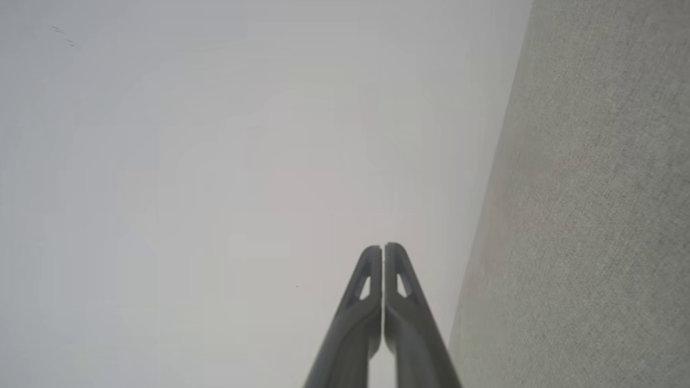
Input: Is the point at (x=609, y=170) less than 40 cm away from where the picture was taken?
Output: Yes
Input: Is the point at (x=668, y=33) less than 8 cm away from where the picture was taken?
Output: No
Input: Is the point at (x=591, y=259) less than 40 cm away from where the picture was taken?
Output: Yes
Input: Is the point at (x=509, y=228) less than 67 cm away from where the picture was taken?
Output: Yes
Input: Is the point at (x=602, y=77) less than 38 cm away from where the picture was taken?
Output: Yes
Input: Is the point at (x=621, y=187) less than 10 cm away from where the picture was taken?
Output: No
